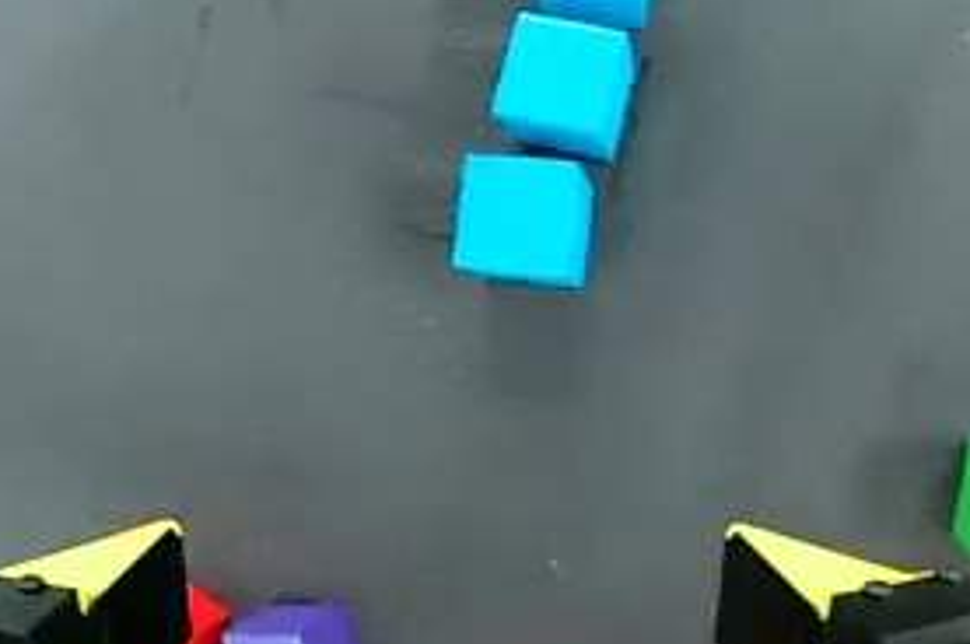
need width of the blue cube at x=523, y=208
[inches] 1.3 in.
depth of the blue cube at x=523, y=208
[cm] 18.7 cm.
